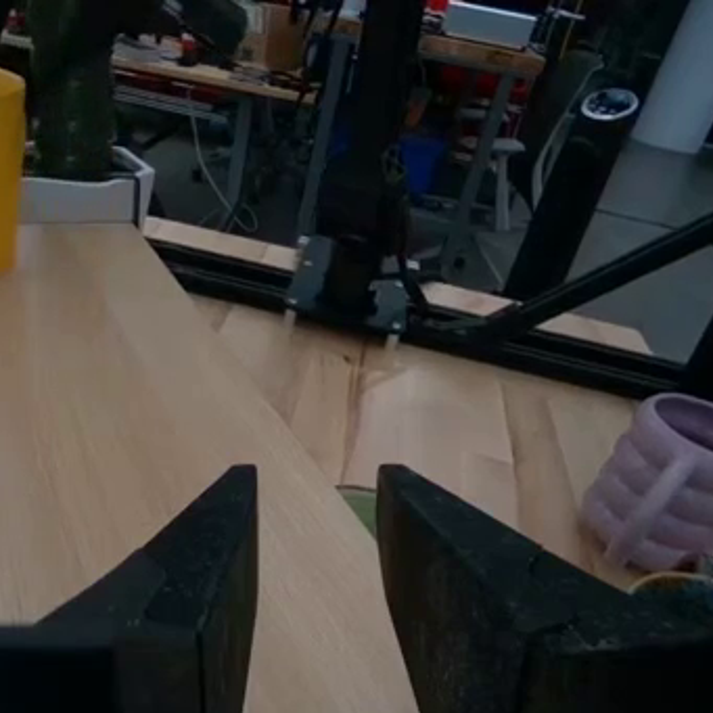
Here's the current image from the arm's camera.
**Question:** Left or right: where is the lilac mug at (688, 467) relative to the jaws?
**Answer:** The answer is right.

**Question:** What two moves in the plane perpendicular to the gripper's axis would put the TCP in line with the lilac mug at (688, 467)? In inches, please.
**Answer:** Move 10.0 inches right and 5.4 inches down.

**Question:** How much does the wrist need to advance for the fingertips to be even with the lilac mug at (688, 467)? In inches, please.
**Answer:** Around 11.0 inches forward.

